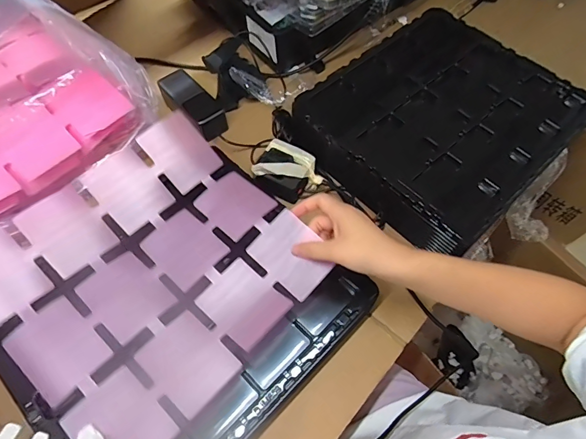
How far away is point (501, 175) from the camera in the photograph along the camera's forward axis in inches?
21.40

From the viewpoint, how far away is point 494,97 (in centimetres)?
61.2

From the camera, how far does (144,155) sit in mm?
499

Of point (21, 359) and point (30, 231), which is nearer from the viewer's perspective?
point (21, 359)

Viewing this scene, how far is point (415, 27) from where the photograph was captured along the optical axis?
0.675m

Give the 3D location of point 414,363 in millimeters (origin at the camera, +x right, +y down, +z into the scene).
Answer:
(237, 281, 742)

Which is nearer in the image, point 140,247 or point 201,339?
point 201,339

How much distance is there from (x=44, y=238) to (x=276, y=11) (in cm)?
51.9

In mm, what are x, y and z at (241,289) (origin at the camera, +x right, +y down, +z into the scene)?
(-59, 82, 453)

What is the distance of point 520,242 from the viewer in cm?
85.5

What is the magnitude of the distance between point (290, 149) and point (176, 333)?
0.318 m

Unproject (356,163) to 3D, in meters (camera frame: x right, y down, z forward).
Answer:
(0.092, -0.081, 0.560)

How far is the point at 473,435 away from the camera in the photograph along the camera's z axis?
1.018ft

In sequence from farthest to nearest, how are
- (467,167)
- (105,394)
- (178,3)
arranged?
(178,3) > (467,167) > (105,394)

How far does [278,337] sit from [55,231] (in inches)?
11.30

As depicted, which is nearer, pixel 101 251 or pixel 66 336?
pixel 66 336

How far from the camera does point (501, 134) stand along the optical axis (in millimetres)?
580

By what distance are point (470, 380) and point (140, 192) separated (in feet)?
3.321

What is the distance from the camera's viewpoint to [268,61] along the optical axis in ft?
2.379

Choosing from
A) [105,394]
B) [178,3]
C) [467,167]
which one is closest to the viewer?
[105,394]

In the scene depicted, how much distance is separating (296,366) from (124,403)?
178 mm

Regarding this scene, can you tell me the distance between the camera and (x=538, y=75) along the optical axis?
2.043ft

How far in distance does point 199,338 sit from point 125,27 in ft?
2.231
